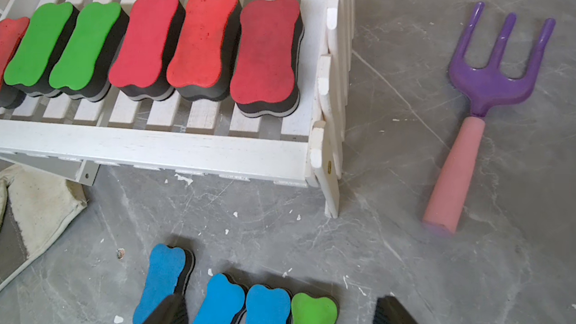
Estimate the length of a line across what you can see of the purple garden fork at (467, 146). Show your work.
True size ~ 21.4 cm
Edges: (438, 233), (513, 13)
Apparent size = sqrt((513 - 438)**2 + (233 - 13)**2) = 232 px
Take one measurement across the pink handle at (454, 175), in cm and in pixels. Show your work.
True size ~ 10.4 cm
Edges: (436, 232), (474, 116)
Apparent size = sqrt((474 - 436)**2 + (232 - 116)**2) = 122 px
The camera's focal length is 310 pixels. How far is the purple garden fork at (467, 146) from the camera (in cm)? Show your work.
Depth = focal length * true size / apparent size = 310 * 21.4 / 232 = 28.6 cm
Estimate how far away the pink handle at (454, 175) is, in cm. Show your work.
Depth = focal length * true size / apparent size = 310 * 10.4 / 122 = 26.4 cm
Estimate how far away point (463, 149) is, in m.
0.268
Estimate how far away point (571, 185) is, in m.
0.256
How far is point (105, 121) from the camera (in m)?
0.220
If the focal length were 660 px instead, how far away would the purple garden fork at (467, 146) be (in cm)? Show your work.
Depth = focal length * true size / apparent size = 660 * 21.4 / 232 = 60.9 cm
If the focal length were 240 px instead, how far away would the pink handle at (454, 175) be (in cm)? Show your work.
Depth = focal length * true size / apparent size = 240 * 10.4 / 122 = 20.5 cm
